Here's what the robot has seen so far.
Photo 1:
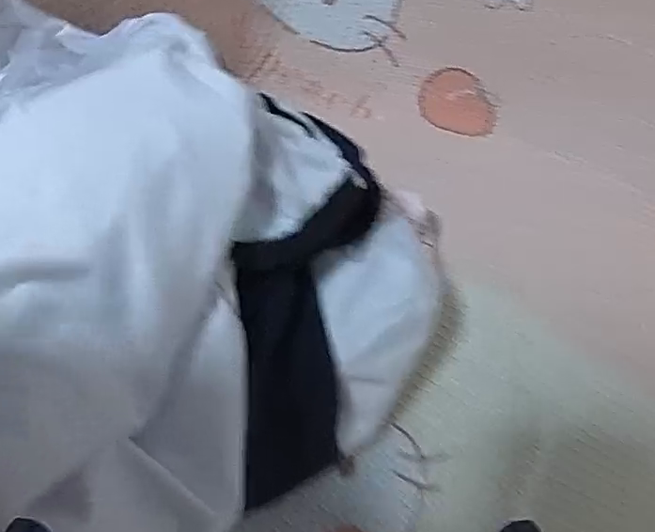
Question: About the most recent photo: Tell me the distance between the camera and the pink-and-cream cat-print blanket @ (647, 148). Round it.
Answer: Its depth is about 40 centimeters.

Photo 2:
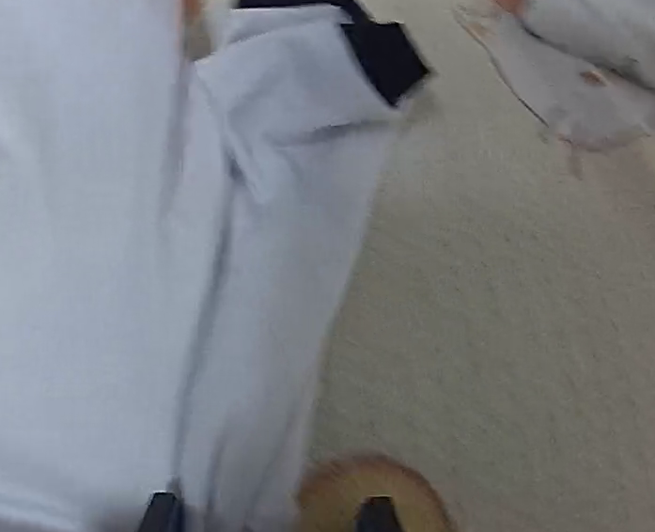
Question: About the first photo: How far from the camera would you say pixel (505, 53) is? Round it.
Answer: Estimated at 41 centimeters.

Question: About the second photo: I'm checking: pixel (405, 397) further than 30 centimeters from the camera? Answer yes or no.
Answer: No

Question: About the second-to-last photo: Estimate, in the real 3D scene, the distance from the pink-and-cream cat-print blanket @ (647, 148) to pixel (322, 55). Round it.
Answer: Somewhere around 27 centimeters.

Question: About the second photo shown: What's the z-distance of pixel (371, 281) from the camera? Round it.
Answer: It's roughly 19 centimeters from the lens.

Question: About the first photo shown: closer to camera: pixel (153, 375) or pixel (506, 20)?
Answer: Pixel (153, 375), it seems.

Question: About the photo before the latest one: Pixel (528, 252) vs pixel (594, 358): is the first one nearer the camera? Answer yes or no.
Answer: No

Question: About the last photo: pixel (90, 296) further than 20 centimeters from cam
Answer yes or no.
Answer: No

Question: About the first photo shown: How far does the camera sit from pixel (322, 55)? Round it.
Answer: Approximately 46 centimeters.

